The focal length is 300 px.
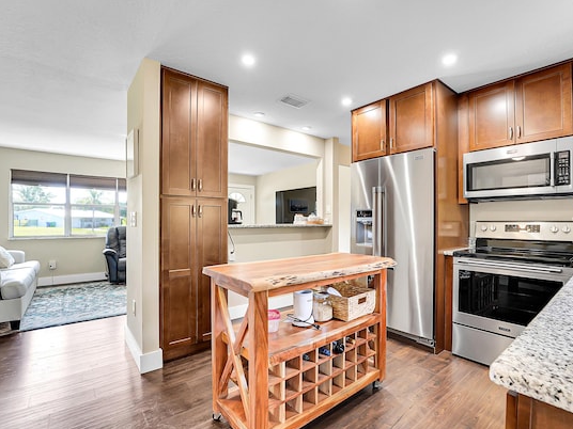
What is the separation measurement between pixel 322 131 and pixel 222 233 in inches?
90.3

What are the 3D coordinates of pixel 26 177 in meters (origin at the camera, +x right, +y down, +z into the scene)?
(-4.65, -0.66, 5.43)

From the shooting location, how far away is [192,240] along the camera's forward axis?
2.73m

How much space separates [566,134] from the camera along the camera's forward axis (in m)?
2.37

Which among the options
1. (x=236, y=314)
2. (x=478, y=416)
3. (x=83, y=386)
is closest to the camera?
(x=478, y=416)

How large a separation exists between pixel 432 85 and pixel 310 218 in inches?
93.6

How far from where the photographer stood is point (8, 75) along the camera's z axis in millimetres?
2748

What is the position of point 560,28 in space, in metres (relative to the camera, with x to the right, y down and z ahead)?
(1.83, -1.25, 2.00)

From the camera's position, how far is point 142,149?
8.13 feet

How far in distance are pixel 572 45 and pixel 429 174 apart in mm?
1302

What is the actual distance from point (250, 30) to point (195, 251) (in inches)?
72.1

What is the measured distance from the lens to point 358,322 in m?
1.92

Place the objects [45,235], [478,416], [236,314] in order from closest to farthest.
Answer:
[478,416]
[236,314]
[45,235]

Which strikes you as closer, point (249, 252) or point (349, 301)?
point (349, 301)

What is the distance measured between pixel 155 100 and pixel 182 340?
207cm

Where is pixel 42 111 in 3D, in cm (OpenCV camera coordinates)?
(-290, -123, 362)

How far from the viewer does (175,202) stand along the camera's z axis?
2.63 meters

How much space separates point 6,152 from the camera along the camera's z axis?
524 centimetres

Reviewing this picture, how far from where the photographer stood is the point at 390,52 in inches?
91.8

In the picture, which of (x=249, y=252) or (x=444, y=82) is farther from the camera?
(x=249, y=252)

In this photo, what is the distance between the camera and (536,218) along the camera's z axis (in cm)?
273

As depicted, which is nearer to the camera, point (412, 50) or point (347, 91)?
point (412, 50)

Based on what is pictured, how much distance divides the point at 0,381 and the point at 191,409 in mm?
1584
